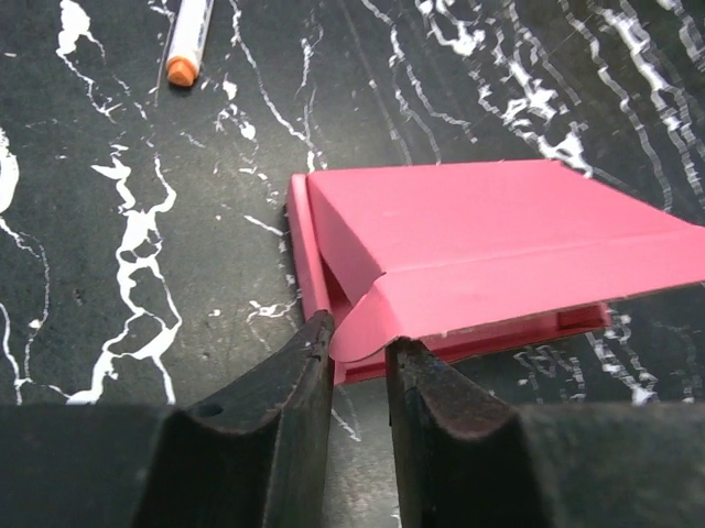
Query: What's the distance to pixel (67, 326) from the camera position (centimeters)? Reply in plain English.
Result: From the lens, pixel (67, 326) is about 17.1 centimeters away.
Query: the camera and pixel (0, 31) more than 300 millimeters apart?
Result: no
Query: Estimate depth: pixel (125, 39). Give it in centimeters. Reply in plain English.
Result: Seen from the camera, pixel (125, 39) lies at a depth of 20.9 centimeters.
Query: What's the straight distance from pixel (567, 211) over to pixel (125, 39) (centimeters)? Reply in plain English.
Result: Straight-line distance, pixel (567, 211) to pixel (125, 39): 19.6 centimeters.
